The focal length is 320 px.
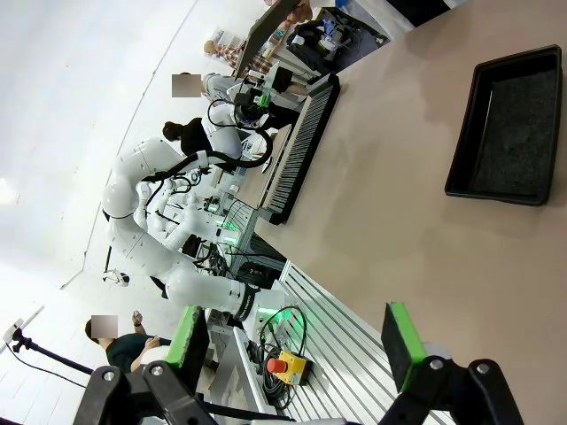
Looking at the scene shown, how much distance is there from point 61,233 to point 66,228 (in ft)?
0.387

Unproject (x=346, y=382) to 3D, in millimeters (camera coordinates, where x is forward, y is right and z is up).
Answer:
(632, 137, -360)

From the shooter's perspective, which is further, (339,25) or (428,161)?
(339,25)

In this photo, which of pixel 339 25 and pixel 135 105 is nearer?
pixel 339 25

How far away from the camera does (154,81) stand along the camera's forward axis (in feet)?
14.548

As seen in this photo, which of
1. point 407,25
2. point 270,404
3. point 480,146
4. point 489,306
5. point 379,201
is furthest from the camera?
point 270,404

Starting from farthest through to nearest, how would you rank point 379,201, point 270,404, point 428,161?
1. point 270,404
2. point 379,201
3. point 428,161

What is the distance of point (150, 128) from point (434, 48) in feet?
16.157

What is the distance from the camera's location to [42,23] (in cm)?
344.1

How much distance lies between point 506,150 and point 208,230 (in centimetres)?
204.1

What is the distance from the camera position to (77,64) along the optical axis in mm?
3904

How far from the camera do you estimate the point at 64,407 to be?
203.7 cm

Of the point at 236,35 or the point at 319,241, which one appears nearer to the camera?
the point at 319,241

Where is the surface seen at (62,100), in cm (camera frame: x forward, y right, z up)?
(396.7, -355.3, 190.5)

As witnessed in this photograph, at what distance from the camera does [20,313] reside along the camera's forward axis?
8.870ft

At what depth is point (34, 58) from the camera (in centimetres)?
358.6

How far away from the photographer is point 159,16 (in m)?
4.121

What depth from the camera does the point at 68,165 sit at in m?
4.265

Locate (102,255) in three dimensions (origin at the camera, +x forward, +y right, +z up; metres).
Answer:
(4.749, -3.072, -0.602)

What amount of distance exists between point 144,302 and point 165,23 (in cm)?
453.7

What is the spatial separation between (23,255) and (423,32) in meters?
5.732

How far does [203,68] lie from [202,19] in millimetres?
857

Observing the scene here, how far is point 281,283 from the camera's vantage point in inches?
45.21
